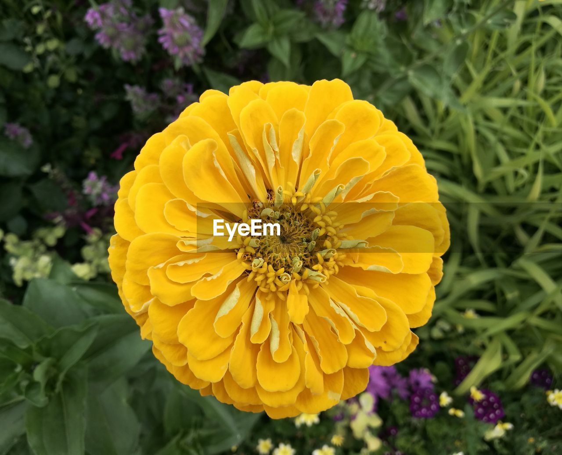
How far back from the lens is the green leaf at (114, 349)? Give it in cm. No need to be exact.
20 cm.

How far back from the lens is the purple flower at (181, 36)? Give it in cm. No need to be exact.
25 cm.

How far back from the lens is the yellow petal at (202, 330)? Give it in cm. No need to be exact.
16 cm.

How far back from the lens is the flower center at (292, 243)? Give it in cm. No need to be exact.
19 cm.

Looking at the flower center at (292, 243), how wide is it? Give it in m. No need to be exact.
0.04 m.

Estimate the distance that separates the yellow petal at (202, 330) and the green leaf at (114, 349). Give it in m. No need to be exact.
0.06 m.

